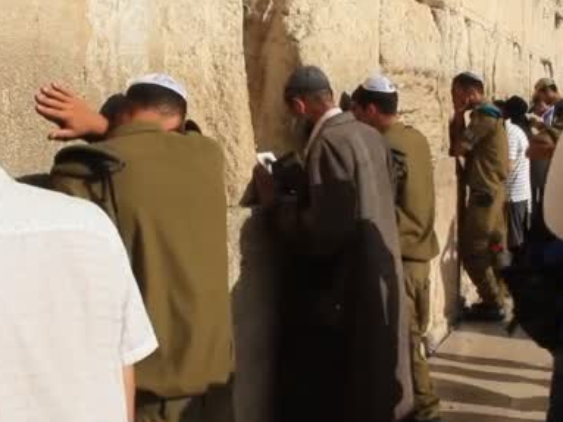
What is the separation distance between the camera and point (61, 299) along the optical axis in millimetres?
1523

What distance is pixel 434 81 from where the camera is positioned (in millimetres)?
5886

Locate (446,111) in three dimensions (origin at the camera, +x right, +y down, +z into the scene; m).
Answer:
(1.12, -0.68, 6.15)

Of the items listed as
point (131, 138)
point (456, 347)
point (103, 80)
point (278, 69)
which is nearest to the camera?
point (131, 138)

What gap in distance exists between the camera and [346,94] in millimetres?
4309

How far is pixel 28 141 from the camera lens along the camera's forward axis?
237 centimetres

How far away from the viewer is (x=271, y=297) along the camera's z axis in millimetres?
3467

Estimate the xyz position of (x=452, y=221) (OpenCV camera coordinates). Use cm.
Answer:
(112, 7, 595)

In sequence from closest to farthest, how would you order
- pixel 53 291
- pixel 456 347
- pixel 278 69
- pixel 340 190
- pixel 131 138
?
pixel 53 291 < pixel 131 138 < pixel 340 190 < pixel 278 69 < pixel 456 347

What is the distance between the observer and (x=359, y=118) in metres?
3.92

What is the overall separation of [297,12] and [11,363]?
283 cm

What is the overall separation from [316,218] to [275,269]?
462 mm

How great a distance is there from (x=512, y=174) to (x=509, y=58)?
8.28 feet

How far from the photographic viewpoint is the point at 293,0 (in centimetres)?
399

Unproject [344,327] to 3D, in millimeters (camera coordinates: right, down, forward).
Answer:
(231, 424, 3303)

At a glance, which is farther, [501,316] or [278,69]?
[501,316]

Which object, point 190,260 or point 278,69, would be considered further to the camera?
point 278,69

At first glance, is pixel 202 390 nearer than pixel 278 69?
Yes

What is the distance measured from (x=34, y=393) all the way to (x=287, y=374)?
6.83 feet

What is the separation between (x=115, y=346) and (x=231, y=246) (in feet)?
4.90

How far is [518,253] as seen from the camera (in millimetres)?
2913

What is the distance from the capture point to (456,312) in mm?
6235

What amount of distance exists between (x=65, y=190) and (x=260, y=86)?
7.11ft
